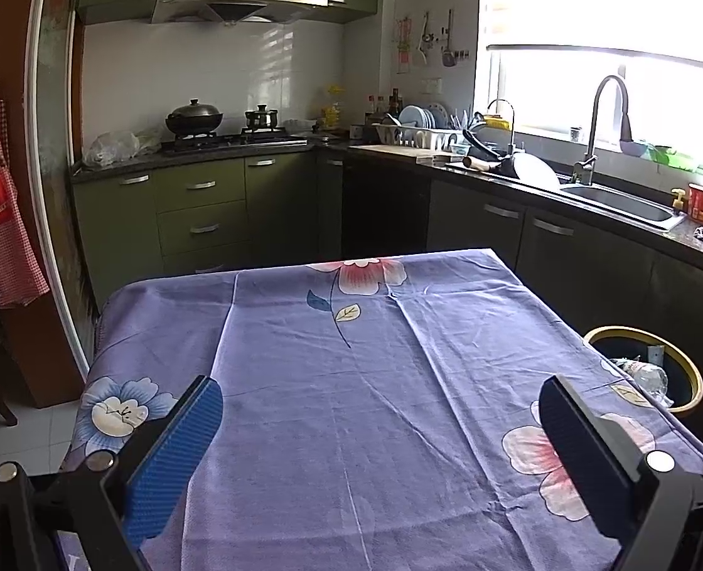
Point <182, 48> and point <690, 347>: which of them is farther from the lens? point <182, 48>
From where this photo was taken, how far away is point <630, 406>? (in cm) 33.5 centimetres
Point <139, 135>: less than 300 centimetres from camera? Reply YES or NO. YES
Please determine how far apart point <182, 48> and point <139, 135> are. (in cm) 57.5 centimetres
Depth to point <247, 66>, please. (in cm) 204.4 centimetres
